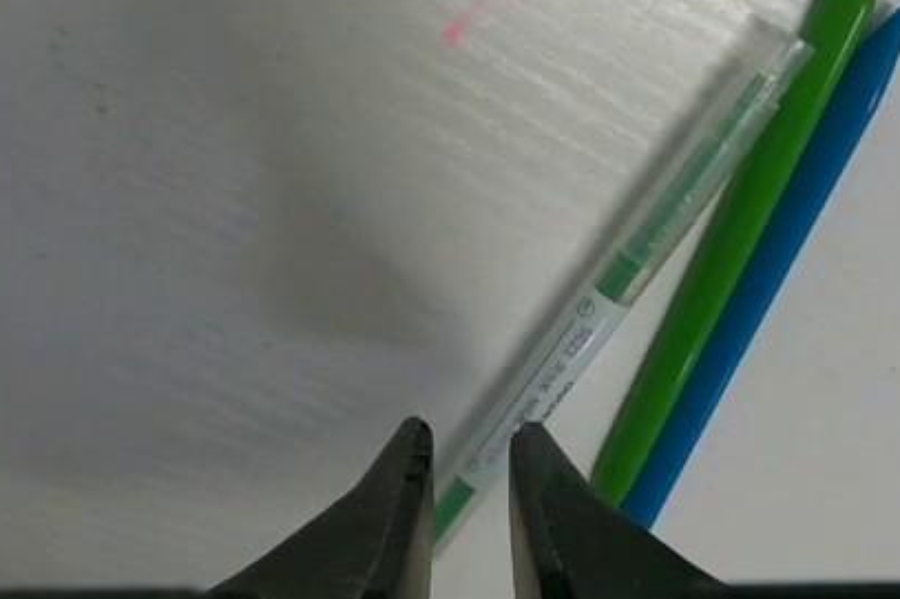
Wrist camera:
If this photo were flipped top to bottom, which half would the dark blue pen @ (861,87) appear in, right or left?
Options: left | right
right
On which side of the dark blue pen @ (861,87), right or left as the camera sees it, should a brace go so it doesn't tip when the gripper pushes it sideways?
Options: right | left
right
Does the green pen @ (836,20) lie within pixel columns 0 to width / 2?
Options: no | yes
no
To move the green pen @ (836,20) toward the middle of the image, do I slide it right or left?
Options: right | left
left
